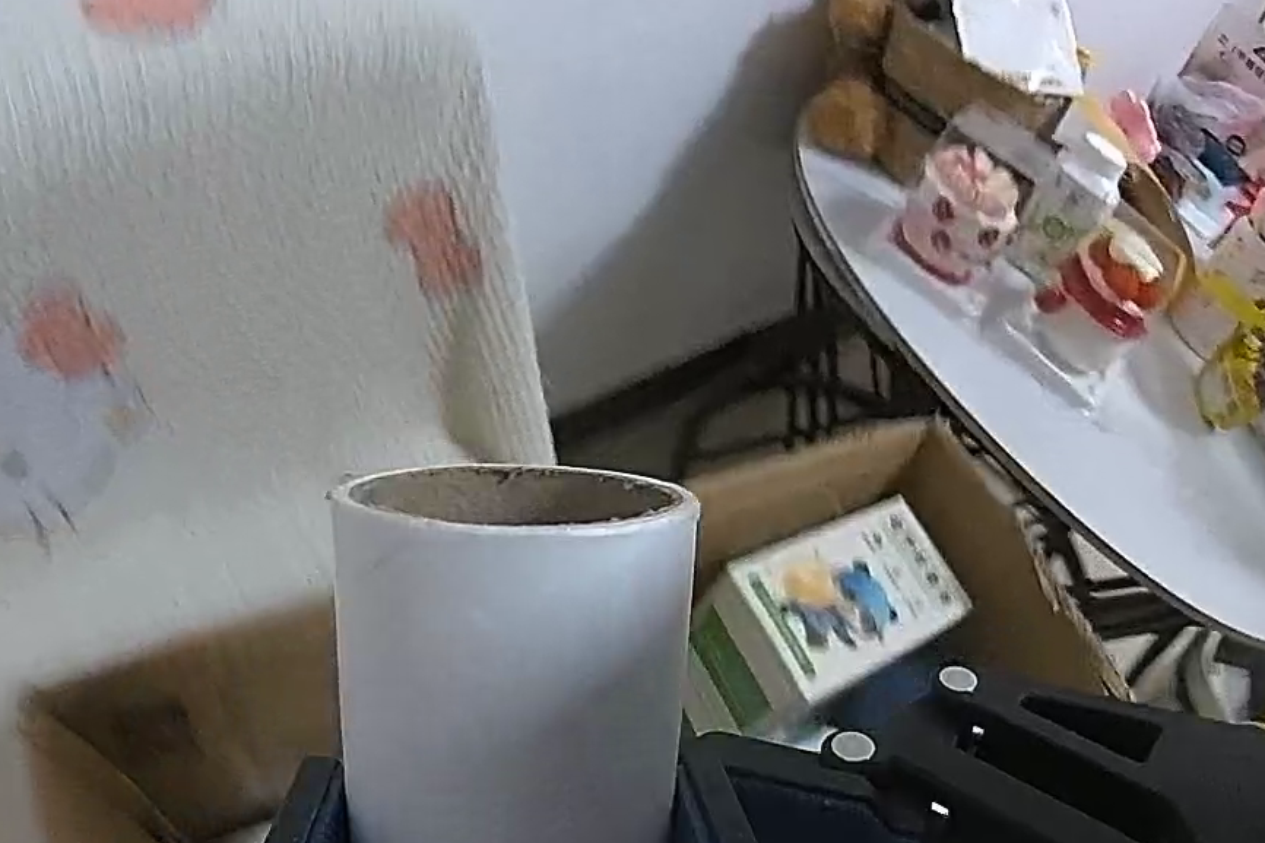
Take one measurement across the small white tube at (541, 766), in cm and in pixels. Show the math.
Real size ≈ 4.1 cm
Opposite edges: (344, 749), (674, 779)
Apparent size = √((674 - 344)² + (779 - 749)²) = 331 px
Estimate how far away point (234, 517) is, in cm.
39.5
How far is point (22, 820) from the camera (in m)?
0.31
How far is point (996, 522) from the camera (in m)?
0.26
